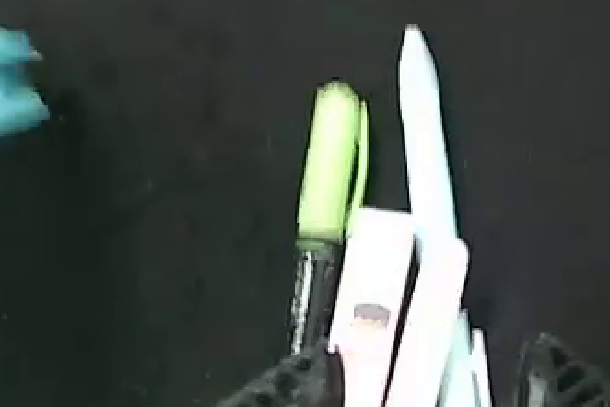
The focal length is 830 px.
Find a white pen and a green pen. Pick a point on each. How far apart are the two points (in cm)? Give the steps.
White pen: at (463, 404), depth: about 22.0 cm
Green pen: at (336, 151), depth: about 22.8 cm
Gap across the image: about 7.6 cm
Depth gap = 22.8 - 22.0 = 0.8 cm
Distance = sqrt(gap across the image^2 + depth gap^2) = sqrt(7.6^2 + 0.8^2) = 7.6 cm
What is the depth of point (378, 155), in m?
0.237
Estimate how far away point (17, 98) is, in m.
0.217
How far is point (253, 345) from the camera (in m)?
0.227
